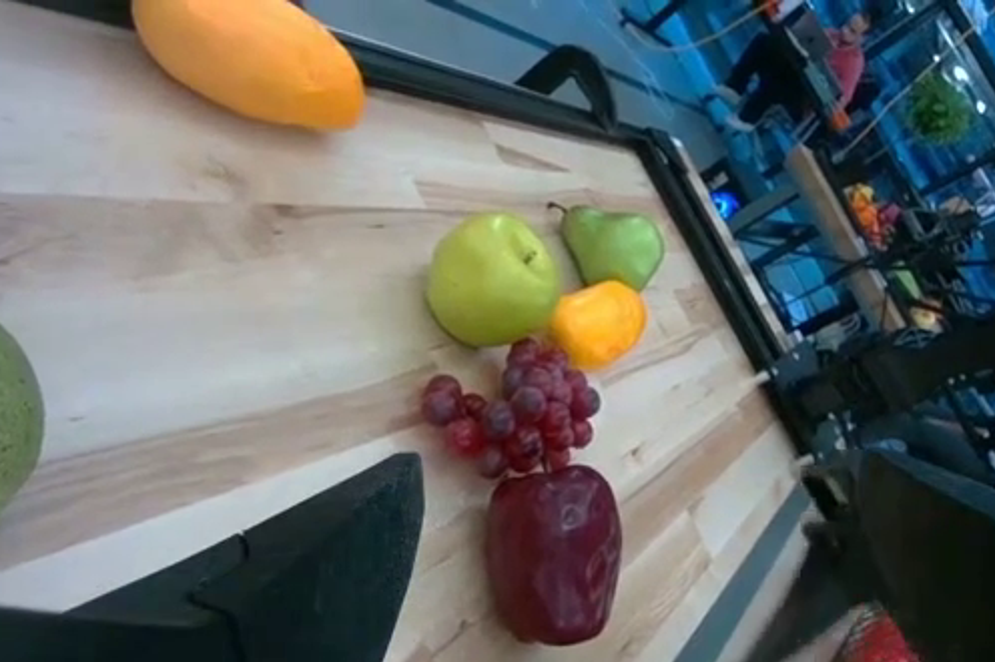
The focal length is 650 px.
> Should a hand pushing the red fruit at column 462, row 434 toward the gripper rest on its left side, camera's view?
Yes
> Relative to the dark maroon apple at column 550, row 514, does the green pear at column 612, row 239 belong to the foreground or the background of the shot?
The background
> To drag the red fruit at column 462, row 434 away from the green pear, should I pull it rightward in the picture?
No
> To get the dark maroon apple at column 550, row 514 sharp after focusing on the green pear, would the focus have to move closer in?
Yes
